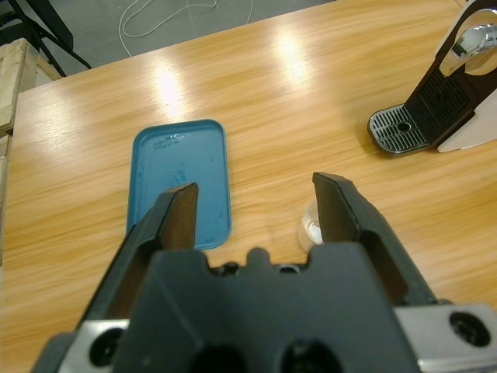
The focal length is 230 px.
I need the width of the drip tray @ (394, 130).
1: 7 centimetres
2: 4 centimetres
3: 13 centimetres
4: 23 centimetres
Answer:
1
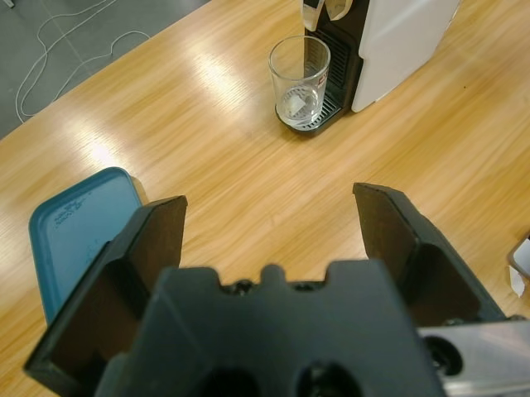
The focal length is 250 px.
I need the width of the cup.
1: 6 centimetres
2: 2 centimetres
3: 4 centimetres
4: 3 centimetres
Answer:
1
